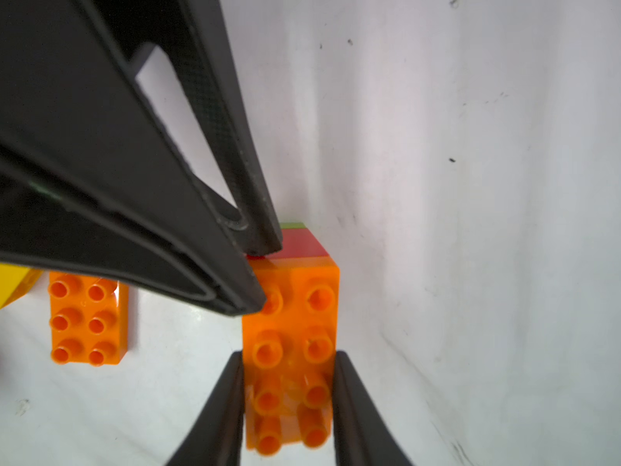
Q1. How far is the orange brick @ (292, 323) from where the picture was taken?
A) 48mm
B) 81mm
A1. B

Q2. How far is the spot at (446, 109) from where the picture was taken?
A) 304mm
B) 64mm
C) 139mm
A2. C

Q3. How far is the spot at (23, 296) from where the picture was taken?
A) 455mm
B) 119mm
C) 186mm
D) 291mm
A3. B

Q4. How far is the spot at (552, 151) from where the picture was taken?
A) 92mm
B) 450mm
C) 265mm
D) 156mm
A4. D

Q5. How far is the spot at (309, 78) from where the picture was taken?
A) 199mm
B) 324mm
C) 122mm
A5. C

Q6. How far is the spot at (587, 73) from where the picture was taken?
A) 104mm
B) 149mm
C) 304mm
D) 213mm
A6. B

